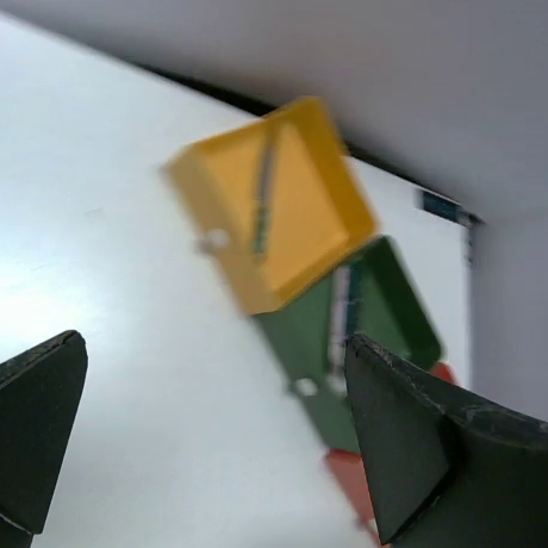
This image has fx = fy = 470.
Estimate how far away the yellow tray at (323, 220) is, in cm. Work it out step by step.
True size ≈ 19.5 cm
Edges: (240, 128), (321, 276)
Size in the image = √((321 - 240)² + (276 - 128)²) = 169 px
Depth = focal length × true size / size in the image = 470 × 19.5 / 169 = 54.2 cm
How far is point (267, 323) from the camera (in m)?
0.524
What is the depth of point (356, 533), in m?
0.559
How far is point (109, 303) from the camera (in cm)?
44.8
